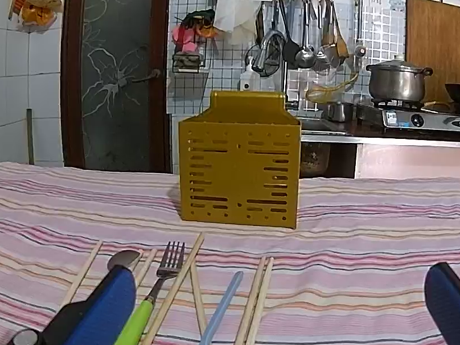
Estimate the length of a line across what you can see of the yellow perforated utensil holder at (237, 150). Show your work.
Physical size ≈ 14.9 cm
Edge pixels: (179, 156), (299, 160)
Size in pixels = sqrt((299 - 179)^2 + (160 - 156)^2) = 120 px
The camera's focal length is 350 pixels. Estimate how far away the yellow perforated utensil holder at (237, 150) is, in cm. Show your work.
Depth = focal length * physical size / size in pixels = 350 * 14.9 / 120 = 43.5 cm
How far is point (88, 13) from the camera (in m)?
1.568
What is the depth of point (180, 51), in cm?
159.7
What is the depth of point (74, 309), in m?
0.073
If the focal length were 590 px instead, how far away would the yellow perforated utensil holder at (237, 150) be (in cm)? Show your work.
Depth = focal length * physical size / size in pixels = 590 * 14.9 / 120 = 73.3 cm
